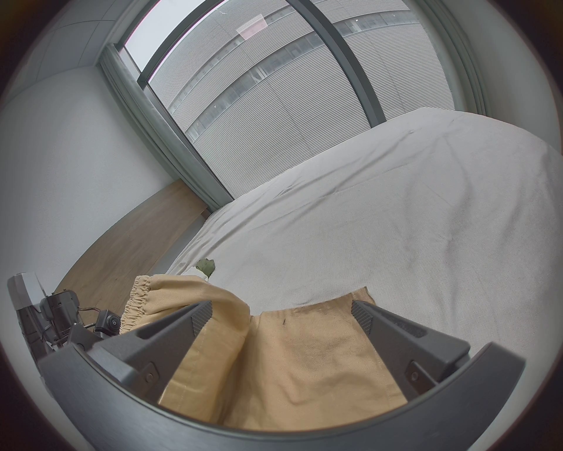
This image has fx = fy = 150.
- extra camera distance the spot at pixel (272, 130) compared to the spot at pixel (286, 342): 84.8 cm
- extra camera distance the spot at pixel (150, 221) compared to the spot at pixel (236, 268): 47.8 cm
- extra camera distance the spot at pixel (345, 134) compared to the spot at pixel (352, 250): 72.3 cm
- direct distance the spot at pixel (272, 130)–the spot at pixel (289, 180): 54.6 cm
